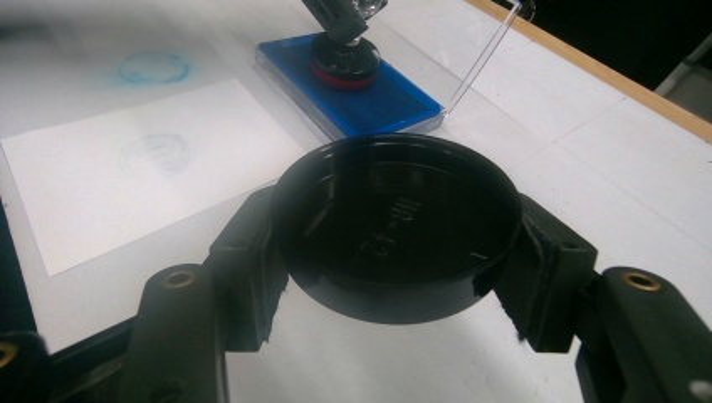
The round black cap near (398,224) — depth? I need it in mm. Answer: The depth is 110 millimetres.
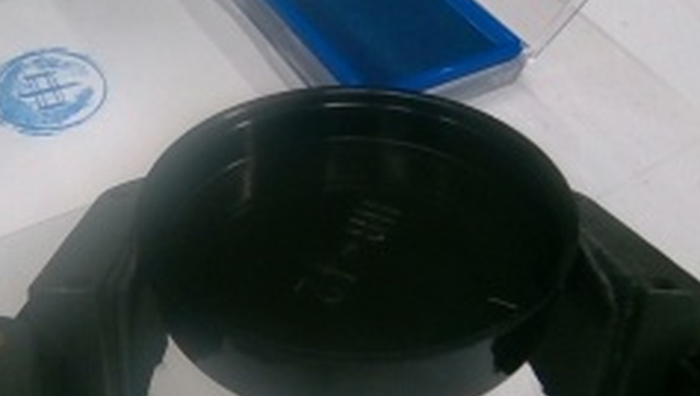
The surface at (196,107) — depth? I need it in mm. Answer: The depth is 222 millimetres.
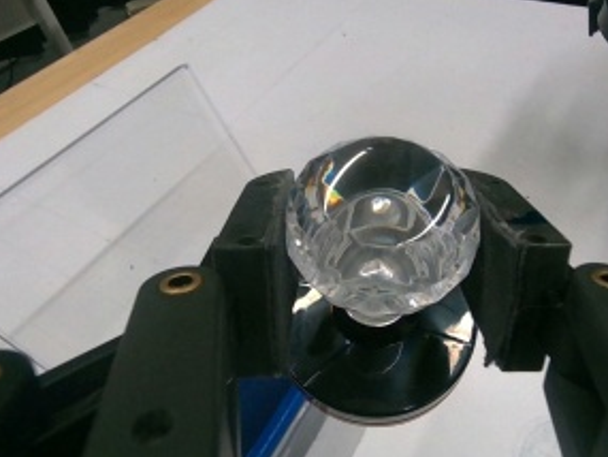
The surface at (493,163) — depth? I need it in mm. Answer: The depth is 290 millimetres.
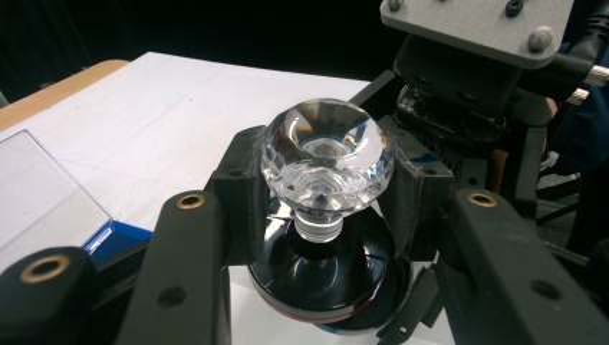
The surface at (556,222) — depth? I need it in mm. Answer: The depth is 1122 millimetres.
